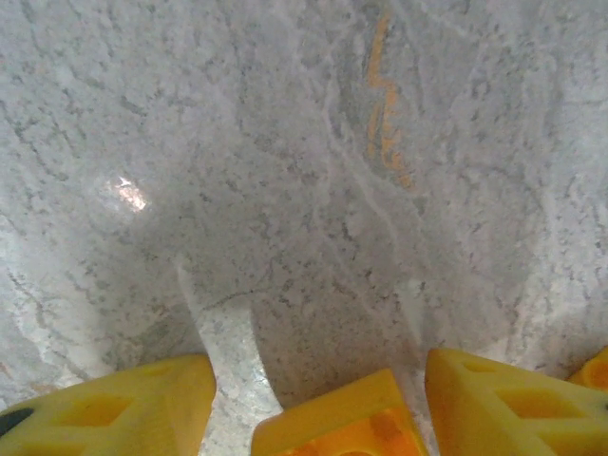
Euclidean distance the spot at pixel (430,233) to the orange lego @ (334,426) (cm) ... 5
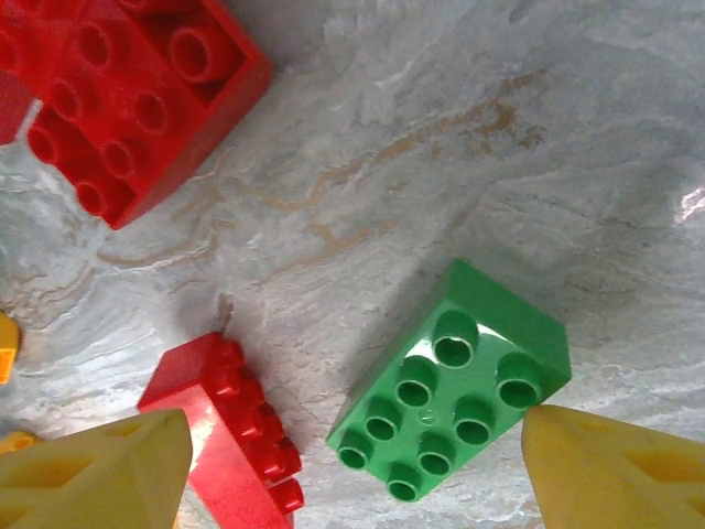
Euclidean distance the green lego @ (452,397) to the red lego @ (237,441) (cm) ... 7
